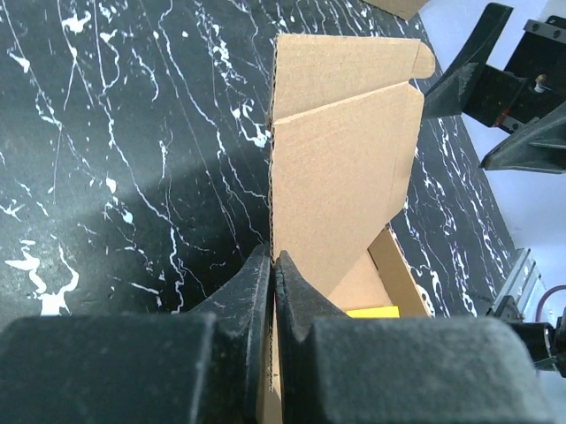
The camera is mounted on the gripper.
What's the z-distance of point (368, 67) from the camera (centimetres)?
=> 19.2 centimetres
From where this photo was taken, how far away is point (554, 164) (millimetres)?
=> 289 millimetres
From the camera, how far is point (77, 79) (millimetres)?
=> 213 millimetres
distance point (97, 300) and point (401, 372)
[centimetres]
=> 19.6 centimetres
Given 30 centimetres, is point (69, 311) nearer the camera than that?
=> Yes
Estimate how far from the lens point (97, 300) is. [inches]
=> 7.4 inches
